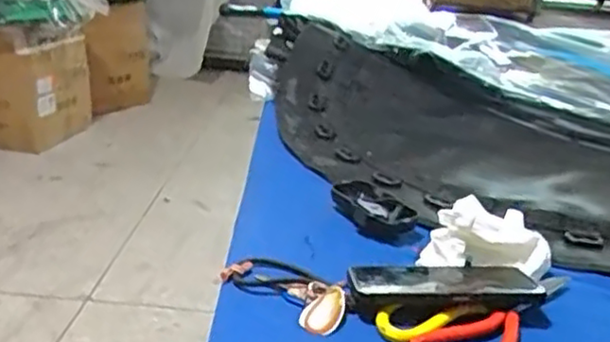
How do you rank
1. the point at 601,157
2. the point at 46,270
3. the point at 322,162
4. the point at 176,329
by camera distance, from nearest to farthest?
the point at 322,162, the point at 601,157, the point at 176,329, the point at 46,270

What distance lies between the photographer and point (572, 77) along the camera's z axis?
127.7 cm

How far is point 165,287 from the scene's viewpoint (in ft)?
6.133

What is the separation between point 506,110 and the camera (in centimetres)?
109.7

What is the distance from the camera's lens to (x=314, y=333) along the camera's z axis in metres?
0.548

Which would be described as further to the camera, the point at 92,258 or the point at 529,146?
the point at 92,258

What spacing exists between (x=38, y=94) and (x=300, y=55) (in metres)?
1.758

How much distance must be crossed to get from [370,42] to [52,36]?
1.777 metres

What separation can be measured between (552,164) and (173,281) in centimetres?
120.2

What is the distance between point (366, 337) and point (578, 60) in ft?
3.255

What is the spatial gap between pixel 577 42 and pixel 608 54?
0.078m

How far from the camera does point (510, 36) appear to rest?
57.10 inches

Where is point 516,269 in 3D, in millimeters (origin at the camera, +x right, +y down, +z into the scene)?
(202, 94, 637)

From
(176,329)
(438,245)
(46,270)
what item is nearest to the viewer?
(438,245)

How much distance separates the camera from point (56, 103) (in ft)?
8.900

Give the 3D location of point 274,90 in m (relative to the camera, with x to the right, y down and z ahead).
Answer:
(-0.049, -0.132, 1.099)

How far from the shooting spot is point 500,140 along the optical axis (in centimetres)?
108.0

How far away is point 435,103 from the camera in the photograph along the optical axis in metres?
1.096

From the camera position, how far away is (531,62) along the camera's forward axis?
1.339 m

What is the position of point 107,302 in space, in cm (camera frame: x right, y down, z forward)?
(-53.2, 35.5, 183.8)

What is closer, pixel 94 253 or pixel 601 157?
pixel 601 157

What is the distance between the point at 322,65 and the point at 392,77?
0.385ft

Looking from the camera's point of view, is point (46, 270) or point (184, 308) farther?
point (46, 270)
